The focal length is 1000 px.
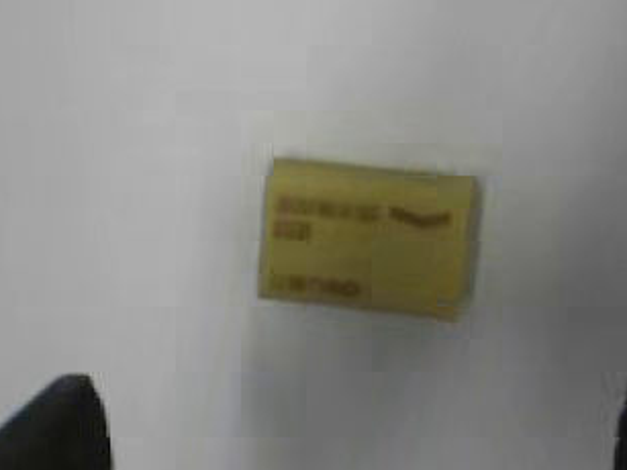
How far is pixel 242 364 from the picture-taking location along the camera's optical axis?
0.169 meters

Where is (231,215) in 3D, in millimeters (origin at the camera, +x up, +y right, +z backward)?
(3, -13, -163)

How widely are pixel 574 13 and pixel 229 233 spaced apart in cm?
6.4

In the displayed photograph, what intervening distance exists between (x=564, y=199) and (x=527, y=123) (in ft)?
0.044

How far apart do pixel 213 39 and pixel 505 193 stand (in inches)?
2.03

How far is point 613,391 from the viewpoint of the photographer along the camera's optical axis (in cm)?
16.3

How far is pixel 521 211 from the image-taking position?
6.21 inches

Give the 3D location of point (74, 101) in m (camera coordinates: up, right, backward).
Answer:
(0.021, -0.038, -0.162)

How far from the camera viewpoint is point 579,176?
0.155 m

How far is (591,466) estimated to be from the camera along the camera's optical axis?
0.546 feet

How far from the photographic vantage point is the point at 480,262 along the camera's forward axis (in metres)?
0.160

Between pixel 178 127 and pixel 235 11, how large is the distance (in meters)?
0.020

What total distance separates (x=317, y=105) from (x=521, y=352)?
5.2 cm

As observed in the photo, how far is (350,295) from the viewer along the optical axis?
0.152 m

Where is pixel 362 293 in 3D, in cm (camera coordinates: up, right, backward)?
(-0.9, 0.7, -15.2)

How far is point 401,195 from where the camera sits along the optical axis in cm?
14.8

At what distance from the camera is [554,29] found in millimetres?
151
